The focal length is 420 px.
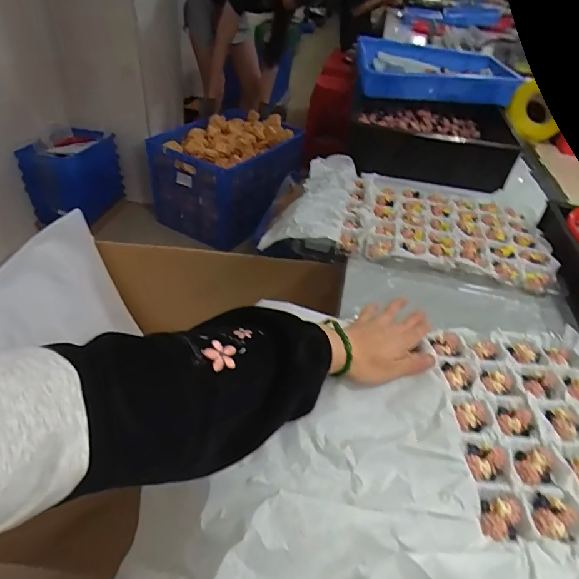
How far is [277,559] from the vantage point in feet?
0.978

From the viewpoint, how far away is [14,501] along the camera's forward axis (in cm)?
20.7

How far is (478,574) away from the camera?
0.287 meters

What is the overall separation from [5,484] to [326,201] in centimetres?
60.0

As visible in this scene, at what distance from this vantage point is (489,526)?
33.6 cm

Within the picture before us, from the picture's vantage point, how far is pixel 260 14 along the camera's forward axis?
2.209 m

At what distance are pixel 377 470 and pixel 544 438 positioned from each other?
0.563 feet

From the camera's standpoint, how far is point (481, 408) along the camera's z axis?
42.2 centimetres

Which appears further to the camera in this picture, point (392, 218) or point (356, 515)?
point (392, 218)

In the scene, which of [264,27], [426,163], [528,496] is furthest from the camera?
[264,27]

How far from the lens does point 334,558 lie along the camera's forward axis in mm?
306

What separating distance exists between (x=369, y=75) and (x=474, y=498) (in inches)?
35.88

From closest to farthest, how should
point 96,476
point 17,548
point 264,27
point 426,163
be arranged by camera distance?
point 96,476 → point 17,548 → point 426,163 → point 264,27

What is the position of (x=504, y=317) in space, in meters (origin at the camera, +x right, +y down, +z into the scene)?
(0.295, 0.039, 0.578)

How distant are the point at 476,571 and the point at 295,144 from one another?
2.004m

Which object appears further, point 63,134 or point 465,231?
point 63,134

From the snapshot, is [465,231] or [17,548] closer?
[17,548]

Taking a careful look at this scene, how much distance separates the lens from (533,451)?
1.276 ft

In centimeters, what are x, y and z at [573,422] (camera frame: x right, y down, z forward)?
(27.9, 13.1, 41.4)

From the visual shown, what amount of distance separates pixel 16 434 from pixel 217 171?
1.787 metres

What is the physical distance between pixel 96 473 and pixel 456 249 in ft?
1.843

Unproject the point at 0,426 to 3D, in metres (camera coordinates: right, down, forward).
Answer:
(-0.134, 0.064, 0.195)

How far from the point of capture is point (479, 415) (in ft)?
1.359
